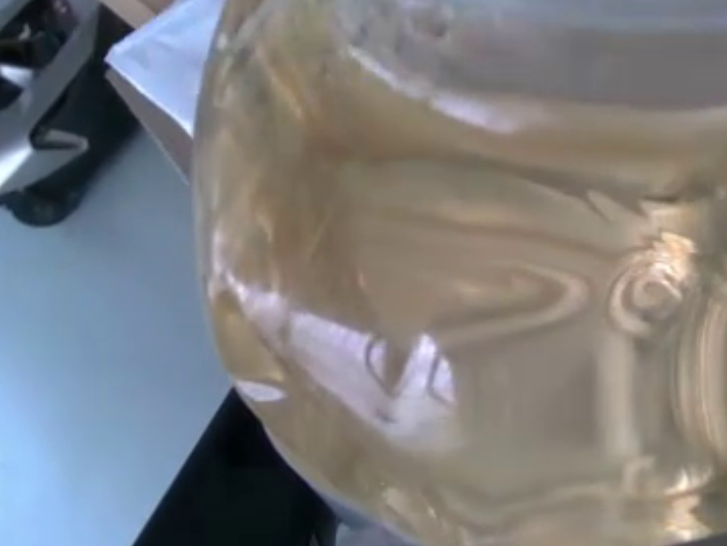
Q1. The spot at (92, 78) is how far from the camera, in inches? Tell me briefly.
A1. The depth of the spot at (92, 78) is 57.4 in.

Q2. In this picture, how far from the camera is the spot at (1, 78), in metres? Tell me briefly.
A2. Relative to the camera, the spot at (1, 78) sits at a depth of 1.528 m.

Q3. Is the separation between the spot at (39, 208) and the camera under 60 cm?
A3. No.

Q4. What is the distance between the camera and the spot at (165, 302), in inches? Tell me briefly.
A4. The spot at (165, 302) lies at roughly 55.2 in from the camera.

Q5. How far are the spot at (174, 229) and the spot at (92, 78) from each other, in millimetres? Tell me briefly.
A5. The estimated distance from the spot at (92, 78) to the spot at (174, 229) is 339 mm.

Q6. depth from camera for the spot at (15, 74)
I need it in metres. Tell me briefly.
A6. Measured from the camera, the spot at (15, 74) is 1.508 m away.

